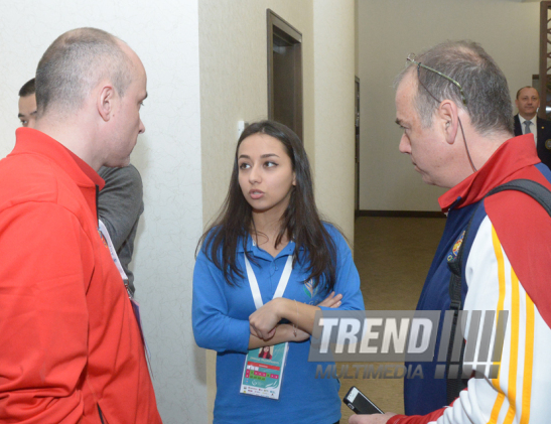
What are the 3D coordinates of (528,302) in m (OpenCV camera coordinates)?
(0.41, 0.15, 0.90)

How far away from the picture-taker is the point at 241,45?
2905mm

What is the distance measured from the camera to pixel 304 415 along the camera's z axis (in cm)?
166

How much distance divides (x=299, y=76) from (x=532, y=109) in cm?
325

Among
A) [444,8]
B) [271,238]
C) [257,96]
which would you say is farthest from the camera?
[444,8]

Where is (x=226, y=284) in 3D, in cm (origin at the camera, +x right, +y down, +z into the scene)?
(-16, 23, 175)

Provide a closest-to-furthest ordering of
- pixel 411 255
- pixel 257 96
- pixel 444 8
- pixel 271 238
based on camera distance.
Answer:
1. pixel 271 238
2. pixel 257 96
3. pixel 411 255
4. pixel 444 8

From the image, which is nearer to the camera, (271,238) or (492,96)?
(492,96)

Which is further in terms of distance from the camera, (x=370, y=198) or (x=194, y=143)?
(x=370, y=198)

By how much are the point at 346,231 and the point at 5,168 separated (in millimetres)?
4480

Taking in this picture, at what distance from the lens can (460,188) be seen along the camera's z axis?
3.70 feet

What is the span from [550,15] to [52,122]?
1115 cm

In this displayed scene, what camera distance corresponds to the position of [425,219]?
10127 mm

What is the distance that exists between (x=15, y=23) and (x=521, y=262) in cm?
250

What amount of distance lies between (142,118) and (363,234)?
268 inches

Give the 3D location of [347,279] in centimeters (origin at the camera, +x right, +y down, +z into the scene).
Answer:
(23, 22, 180)

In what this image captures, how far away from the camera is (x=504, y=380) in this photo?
0.90m

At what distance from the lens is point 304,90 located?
4.42m

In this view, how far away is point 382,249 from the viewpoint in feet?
25.4

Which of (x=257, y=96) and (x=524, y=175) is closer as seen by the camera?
(x=524, y=175)

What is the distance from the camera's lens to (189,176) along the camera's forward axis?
241 centimetres

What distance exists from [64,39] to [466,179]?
0.87m

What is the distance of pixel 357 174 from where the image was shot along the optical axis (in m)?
10.4
